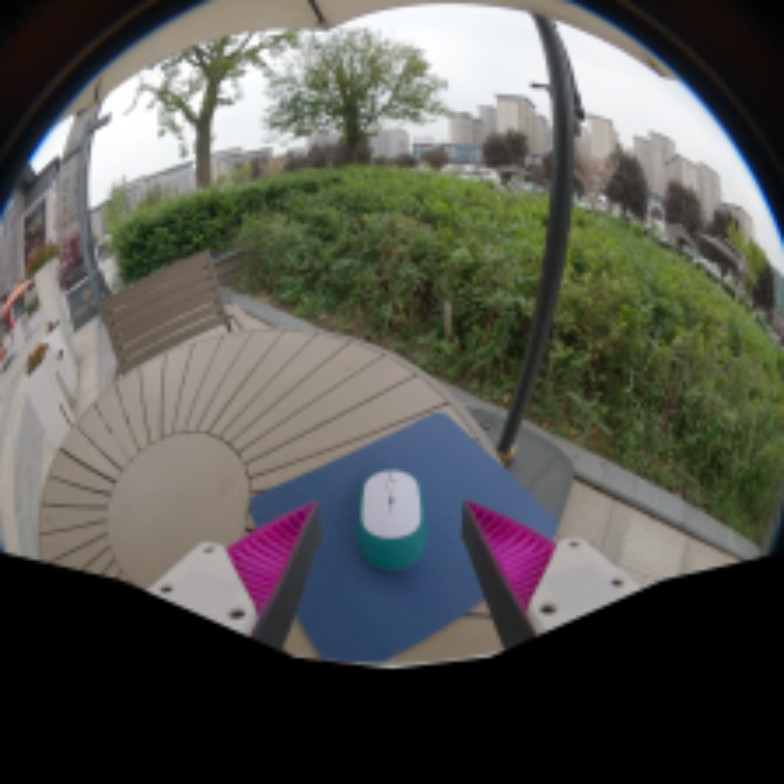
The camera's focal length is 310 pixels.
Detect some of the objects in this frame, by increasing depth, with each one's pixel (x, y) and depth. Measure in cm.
blue mouse pad: [348, 610]; 20.4 cm
white and teal mouse: [390, 533]; 22.6 cm
brown slatted chair: [180, 302]; 83.2 cm

